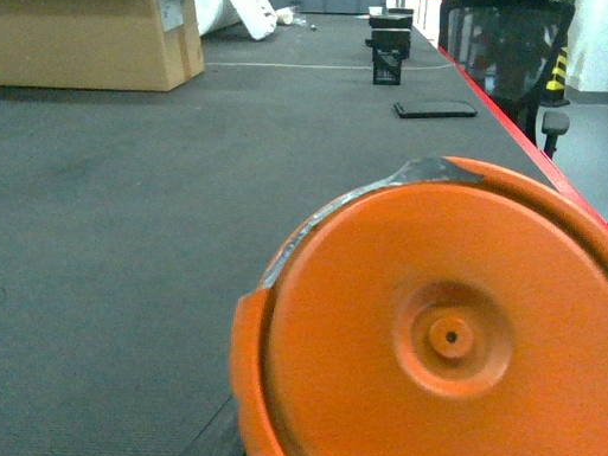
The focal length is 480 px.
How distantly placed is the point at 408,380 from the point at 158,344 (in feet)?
1.258

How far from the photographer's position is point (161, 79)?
1194mm

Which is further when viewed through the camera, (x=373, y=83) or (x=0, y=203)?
(x=373, y=83)

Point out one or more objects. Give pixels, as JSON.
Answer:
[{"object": "black mesh office chair", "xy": [506, 32]}]

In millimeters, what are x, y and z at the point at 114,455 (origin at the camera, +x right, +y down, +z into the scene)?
(-128, 155, 328)

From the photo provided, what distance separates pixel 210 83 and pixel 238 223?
0.797m

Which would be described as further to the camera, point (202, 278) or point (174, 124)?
point (174, 124)

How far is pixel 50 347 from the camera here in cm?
42.1

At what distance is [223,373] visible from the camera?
0.386 m

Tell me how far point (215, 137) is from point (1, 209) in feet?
1.211

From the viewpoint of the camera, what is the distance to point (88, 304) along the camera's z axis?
1.546 ft

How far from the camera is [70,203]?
0.673 meters

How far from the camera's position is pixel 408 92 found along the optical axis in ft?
3.883

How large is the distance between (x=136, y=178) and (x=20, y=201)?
0.154 metres

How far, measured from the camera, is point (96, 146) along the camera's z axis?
87.5 cm

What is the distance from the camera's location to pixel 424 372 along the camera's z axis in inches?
2.85

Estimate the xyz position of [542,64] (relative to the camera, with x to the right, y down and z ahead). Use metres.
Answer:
(0.895, -0.616, 1.739)

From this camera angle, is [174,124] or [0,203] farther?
[174,124]
